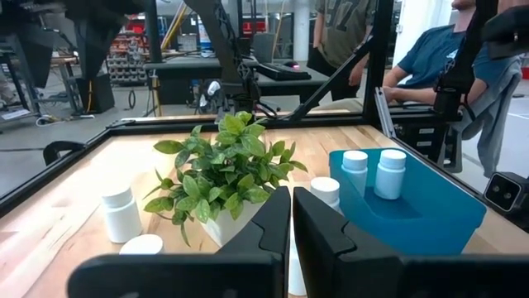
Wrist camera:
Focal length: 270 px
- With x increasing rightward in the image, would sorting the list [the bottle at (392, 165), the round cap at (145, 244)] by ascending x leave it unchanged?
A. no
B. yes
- A.
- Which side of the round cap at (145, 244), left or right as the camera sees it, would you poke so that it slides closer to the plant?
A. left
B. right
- A.
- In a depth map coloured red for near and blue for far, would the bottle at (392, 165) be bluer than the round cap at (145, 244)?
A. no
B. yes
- B.
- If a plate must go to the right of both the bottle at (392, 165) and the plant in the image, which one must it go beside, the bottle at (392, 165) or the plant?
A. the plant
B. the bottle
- B.
